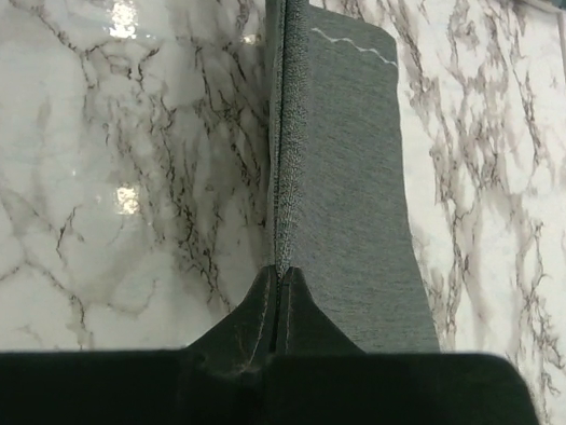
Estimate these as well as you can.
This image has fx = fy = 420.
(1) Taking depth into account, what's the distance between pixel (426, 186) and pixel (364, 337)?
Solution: 15.6 cm
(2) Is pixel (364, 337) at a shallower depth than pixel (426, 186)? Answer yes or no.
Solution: yes
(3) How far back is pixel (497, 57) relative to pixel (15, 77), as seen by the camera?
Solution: 19.0 cm
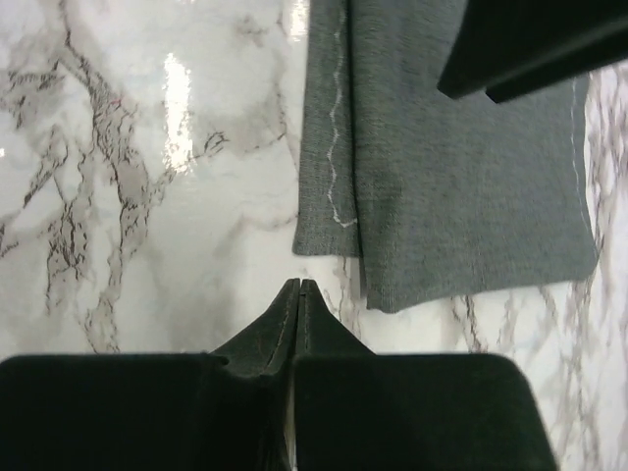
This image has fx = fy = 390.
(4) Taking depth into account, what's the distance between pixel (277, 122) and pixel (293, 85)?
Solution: 2.3 cm
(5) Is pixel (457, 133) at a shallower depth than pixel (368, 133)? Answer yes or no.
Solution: no
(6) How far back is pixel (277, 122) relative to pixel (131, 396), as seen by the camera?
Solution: 17.0 cm
